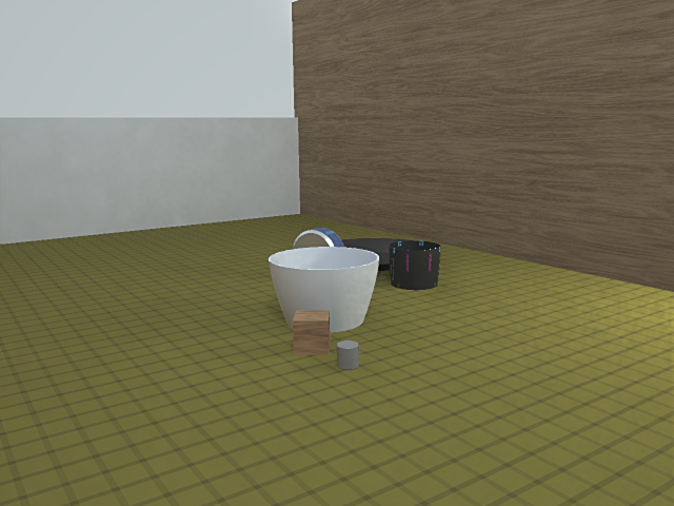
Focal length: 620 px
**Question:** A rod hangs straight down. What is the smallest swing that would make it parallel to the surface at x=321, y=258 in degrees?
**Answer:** 9

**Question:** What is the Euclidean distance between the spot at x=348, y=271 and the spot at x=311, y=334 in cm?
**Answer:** 9.1

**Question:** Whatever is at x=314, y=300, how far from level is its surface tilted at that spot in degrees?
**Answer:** 76

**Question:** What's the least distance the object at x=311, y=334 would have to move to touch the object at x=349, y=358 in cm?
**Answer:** 2.8

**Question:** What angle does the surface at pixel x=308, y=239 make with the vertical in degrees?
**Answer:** 1

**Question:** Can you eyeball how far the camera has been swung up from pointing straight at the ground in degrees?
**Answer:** 78

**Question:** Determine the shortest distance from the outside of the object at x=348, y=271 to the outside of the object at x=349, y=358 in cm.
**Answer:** 8.7

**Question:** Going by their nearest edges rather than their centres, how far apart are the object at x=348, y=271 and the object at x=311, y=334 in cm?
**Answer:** 2.1

